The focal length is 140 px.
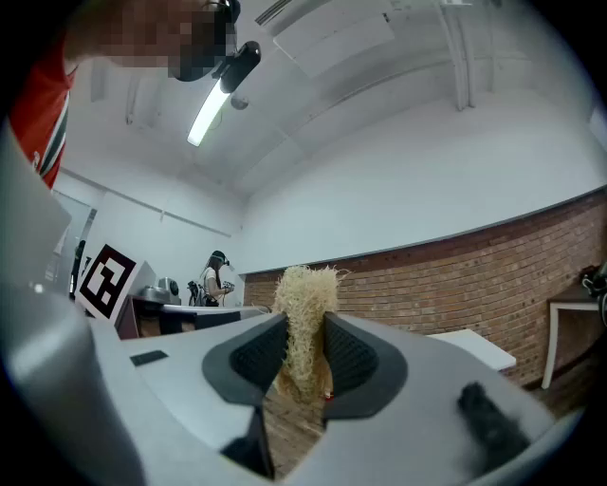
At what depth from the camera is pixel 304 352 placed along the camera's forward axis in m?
0.10

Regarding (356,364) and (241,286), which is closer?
(356,364)

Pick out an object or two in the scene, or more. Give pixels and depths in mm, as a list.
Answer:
- sponge (306,290): 111 mm

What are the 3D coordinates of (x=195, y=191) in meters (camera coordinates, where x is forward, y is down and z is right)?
(2.222, -0.973, -2.044)

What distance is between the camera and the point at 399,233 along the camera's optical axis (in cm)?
105.3

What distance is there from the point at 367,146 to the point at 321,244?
1336mm

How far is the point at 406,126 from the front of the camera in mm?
1200

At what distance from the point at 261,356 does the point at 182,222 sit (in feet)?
9.17

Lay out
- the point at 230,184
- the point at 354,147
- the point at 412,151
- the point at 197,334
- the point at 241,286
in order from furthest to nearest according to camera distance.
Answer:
1. the point at 230,184
2. the point at 241,286
3. the point at 354,147
4. the point at 412,151
5. the point at 197,334

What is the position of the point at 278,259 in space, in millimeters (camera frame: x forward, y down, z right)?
(1884, 220, -355)

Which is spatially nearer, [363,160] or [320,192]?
[363,160]

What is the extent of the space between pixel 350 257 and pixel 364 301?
0.43 metres

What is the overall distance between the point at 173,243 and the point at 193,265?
48.4cm

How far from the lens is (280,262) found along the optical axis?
184.6cm

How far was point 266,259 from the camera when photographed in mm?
2037

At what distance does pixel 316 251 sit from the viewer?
5.034 ft

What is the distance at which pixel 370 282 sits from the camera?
4.001 feet

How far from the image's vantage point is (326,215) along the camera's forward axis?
1.58 metres
